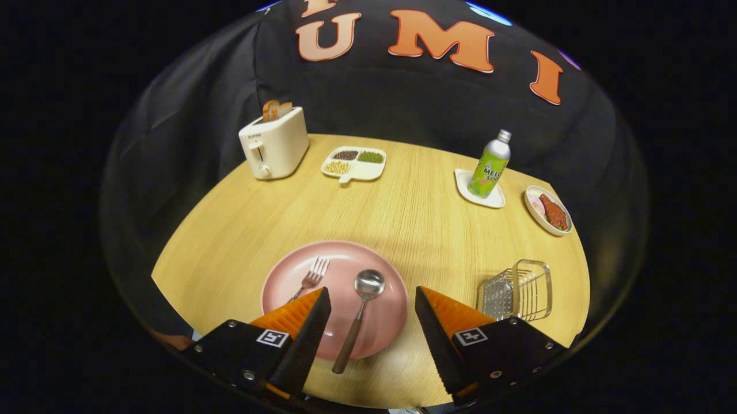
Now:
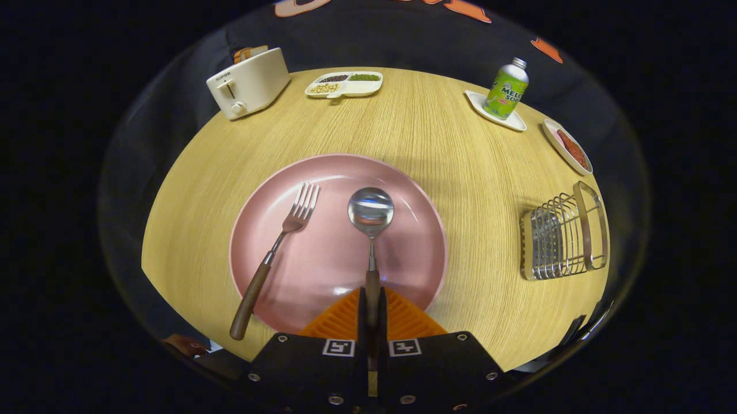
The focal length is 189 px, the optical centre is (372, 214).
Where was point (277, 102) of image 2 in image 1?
[298, 170]
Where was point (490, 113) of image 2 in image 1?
[472, 194]
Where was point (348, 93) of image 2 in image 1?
[355, 177]
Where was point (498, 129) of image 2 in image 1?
[477, 209]
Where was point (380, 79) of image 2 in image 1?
[383, 161]
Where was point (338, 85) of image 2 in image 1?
[349, 165]
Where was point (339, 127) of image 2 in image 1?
[346, 211]
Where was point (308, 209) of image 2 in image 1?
[320, 275]
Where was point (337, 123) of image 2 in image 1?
[345, 207]
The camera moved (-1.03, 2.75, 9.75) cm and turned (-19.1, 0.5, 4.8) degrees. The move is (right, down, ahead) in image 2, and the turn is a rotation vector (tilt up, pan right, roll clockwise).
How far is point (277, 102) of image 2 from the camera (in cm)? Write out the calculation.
Same point in image 1: (298, 170)
Lens distortion: too large to triangulate
Depth ≈ 30.8 cm
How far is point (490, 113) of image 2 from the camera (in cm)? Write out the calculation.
Same point in image 1: (472, 194)
Lens distortion: too large to triangulate
Depth ≈ 28.0 cm
